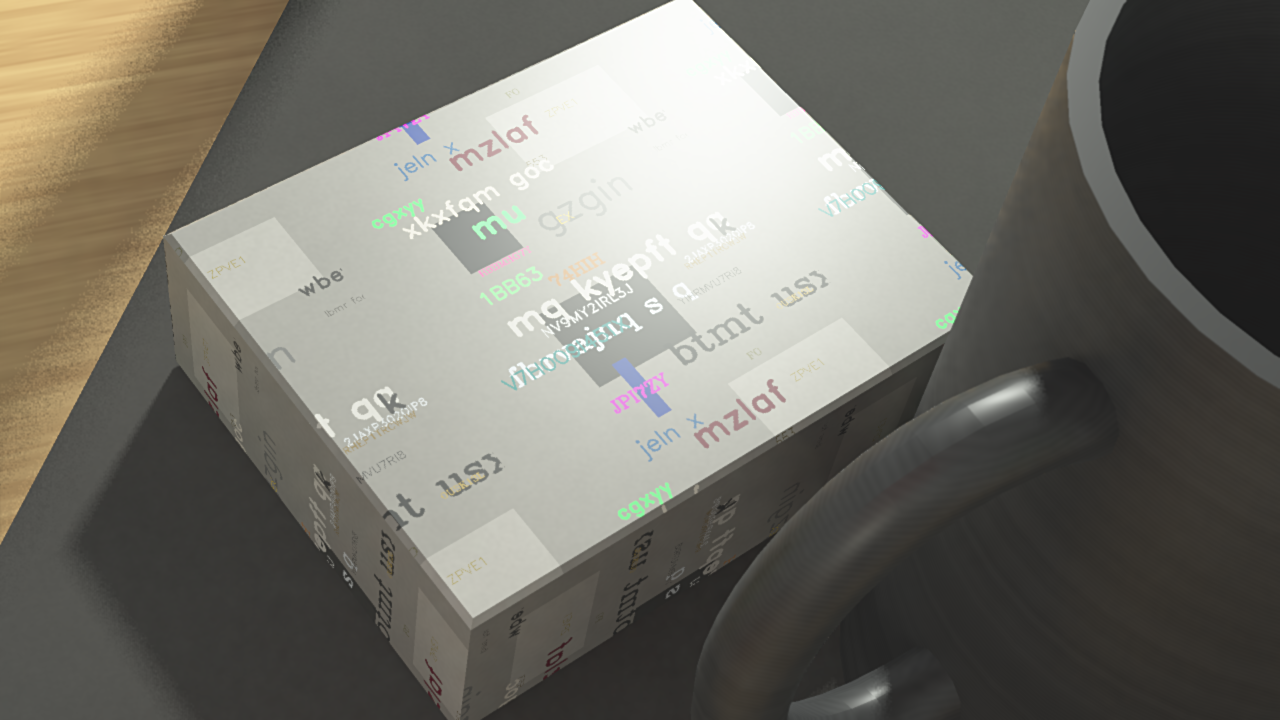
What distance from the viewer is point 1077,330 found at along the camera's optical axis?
185 mm

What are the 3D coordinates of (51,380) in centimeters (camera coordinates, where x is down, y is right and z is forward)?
(0.3, -8.3, 28.3)

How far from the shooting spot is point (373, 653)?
0.255 m

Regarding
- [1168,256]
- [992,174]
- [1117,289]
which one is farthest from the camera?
[992,174]

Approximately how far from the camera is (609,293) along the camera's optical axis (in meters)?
0.258

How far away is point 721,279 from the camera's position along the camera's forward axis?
0.858 feet

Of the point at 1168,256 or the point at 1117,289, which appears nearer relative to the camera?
the point at 1117,289

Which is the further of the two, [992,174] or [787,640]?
[992,174]

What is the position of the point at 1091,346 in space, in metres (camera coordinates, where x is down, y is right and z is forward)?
(-0.001, 0.041, 0.183)

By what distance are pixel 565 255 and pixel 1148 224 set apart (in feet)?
0.241

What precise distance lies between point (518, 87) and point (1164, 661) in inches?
4.86

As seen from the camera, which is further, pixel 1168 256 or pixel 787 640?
pixel 1168 256

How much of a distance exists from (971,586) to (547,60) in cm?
10.4

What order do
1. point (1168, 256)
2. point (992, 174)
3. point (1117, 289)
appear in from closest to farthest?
1. point (1117, 289)
2. point (1168, 256)
3. point (992, 174)

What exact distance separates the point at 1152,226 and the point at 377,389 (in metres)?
0.096

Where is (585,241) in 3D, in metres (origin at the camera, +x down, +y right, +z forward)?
(-0.015, -0.007, 0.262)

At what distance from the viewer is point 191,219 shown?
0.292m

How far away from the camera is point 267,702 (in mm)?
249

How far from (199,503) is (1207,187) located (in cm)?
13.4

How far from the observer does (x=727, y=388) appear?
0.824ft

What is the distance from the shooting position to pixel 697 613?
0.868 ft

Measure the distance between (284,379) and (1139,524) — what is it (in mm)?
106

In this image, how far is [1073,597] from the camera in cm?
20.3
